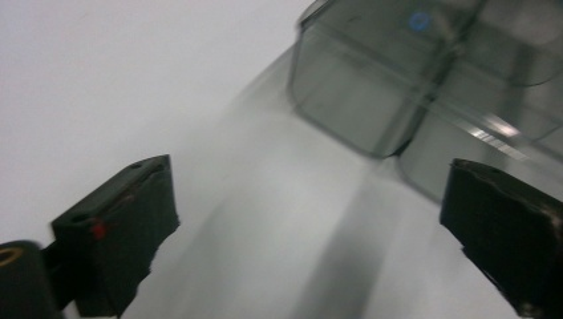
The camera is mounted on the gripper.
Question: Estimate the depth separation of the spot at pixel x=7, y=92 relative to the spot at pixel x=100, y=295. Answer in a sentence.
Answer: The depth of the spot at pixel x=7, y=92 minus the depth of the spot at pixel x=100, y=295 comes out to 2.9 in.

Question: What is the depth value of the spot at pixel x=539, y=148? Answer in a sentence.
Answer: In this image, the depth of the spot at pixel x=539, y=148 is roughly 6.5 in.

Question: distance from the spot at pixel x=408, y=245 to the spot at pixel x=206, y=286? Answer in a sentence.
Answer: The spot at pixel x=408, y=245 and the spot at pixel x=206, y=286 are 3.4 in apart.

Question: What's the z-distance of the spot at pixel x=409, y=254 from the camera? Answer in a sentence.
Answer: Along the camera's viewing axis, the spot at pixel x=409, y=254 is 4.8 in out.

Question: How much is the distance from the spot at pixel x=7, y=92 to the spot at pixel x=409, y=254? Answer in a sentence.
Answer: The distance separating the spot at pixel x=7, y=92 and the spot at pixel x=409, y=254 is roughly 7.8 in.

